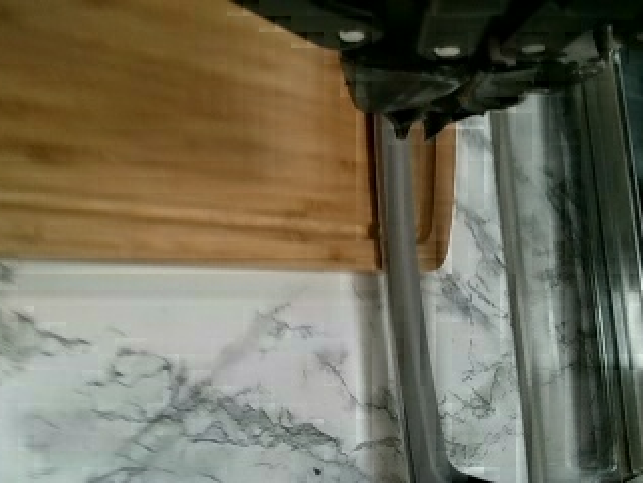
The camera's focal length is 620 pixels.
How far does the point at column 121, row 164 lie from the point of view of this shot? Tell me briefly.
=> Looks like 237 mm.
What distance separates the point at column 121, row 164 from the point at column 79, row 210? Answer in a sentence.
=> It's about 25 mm.
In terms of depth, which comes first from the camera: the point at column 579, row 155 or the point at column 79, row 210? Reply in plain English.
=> The point at column 79, row 210, by the look of it.
